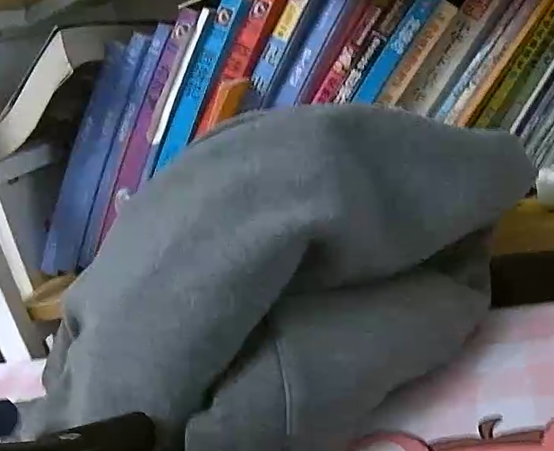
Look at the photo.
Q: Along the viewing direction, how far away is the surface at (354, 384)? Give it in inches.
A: Roughly 9.1in.
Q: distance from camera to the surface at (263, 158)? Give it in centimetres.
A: Roughly 25.2cm.
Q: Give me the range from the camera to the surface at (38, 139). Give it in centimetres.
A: Roughly 50.6cm.
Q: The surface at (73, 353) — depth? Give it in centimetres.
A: Roughly 28.8cm.
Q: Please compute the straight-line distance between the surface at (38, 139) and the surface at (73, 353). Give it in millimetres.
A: Roughly 285mm.
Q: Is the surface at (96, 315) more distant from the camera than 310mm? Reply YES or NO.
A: NO.
